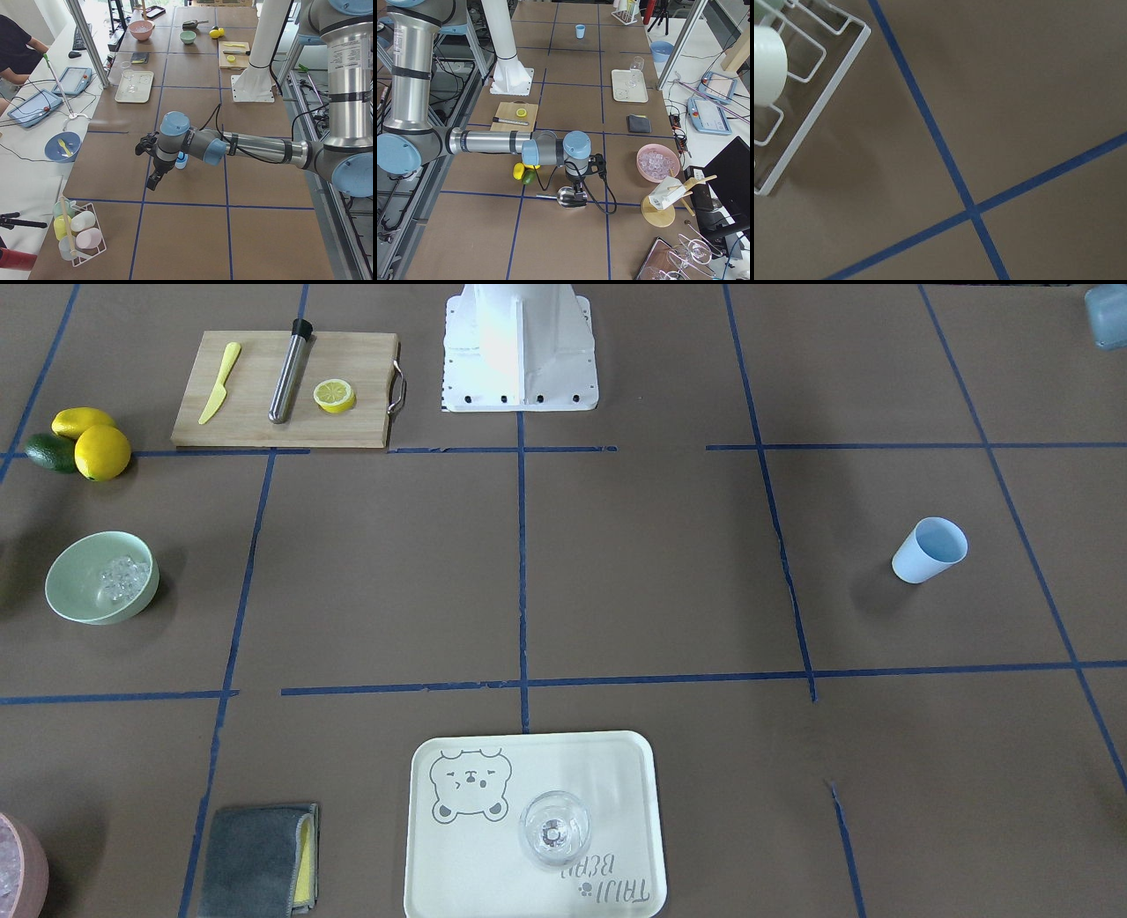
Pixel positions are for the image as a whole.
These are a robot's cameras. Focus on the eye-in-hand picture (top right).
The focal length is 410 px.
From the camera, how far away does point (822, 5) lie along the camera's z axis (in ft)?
1.71

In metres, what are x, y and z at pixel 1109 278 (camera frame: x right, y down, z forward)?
(0.148, 0.121, 0.350)

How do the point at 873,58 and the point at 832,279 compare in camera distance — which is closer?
the point at 832,279

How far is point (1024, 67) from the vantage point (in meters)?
0.42

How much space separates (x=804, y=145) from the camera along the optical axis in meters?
0.47

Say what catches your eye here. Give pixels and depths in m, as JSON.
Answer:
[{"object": "cup rack", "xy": [815, 114], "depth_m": 0.476}]

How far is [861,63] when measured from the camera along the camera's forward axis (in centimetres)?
48.3

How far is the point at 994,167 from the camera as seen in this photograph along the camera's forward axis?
1.333ft

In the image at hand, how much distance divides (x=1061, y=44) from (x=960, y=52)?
0.340ft

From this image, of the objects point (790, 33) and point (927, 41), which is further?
point (790, 33)

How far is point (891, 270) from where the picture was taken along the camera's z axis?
1.342 feet

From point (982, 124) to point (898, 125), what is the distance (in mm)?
93

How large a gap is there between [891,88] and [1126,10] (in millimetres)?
253

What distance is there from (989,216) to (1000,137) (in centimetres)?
7.9

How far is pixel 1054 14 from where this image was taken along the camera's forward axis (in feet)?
1.41

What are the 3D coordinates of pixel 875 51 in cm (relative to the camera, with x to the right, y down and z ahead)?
(-7.4, -10.0, 48.1)

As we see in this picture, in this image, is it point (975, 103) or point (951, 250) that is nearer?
point (951, 250)

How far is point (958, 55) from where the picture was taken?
0.45 metres
